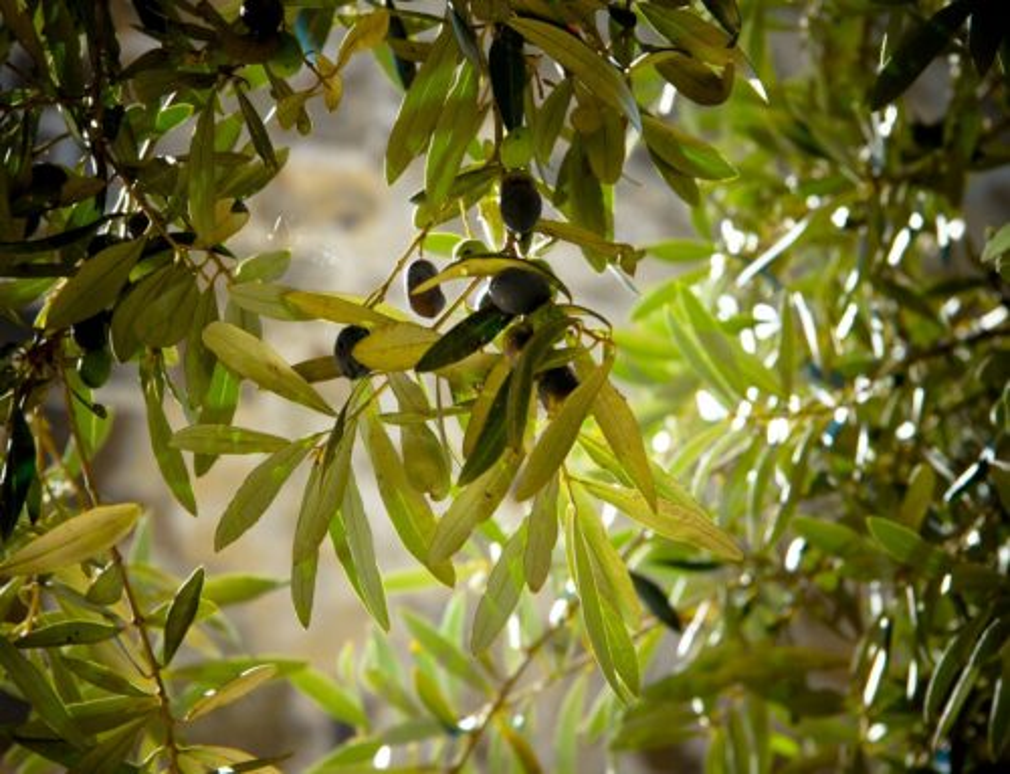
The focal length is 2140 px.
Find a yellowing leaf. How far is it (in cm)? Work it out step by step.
Position in the image: (669, 520)
Endpoints: (582, 481), (742, 554)
Size in pixels = √((742 - 582)² + (554 - 481)²) = 176 px
Real size ≈ 5.1 cm
Distance = focal length × real size / size in pixels = 2140 × 5.1 / 176 = 62.0 cm
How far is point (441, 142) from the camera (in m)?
0.617
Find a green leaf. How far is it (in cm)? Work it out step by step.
Position in the image: (602, 601)
Endpoints: (578, 510), (627, 700)
Size in pixels = √((627 - 578)² + (700 - 510)²) = 196 px
Real size ≈ 5.8 cm
Distance = focal length × real size / size in pixels = 2140 × 5.8 / 196 = 63.3 cm
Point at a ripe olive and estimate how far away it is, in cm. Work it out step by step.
Position in the image: (520, 292)
Endpoints: (487, 292), (550, 292)
Size in pixels = 550 - 487 = 63 px
Real size ≈ 1.7 cm
Distance = focal length × real size / size in pixels = 2140 × 1.7 / 63 = 57.7 cm
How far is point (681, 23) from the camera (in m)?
0.622
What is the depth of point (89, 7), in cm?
62.5
